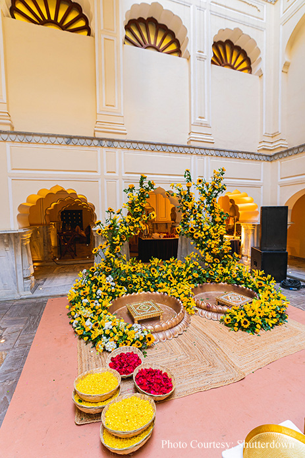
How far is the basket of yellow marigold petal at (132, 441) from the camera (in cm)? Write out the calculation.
Opposite edges: (99, 436), (151, 434)
Physical size ≈ 37.5 cm
Size in pixels = √((151 - 99)² + (436 - 434)²) = 52 px
Focal length ≈ 220 px
Depth = focal length × physical size / size in pixels = 220 × 37.5 / 52 = 158.7 cm
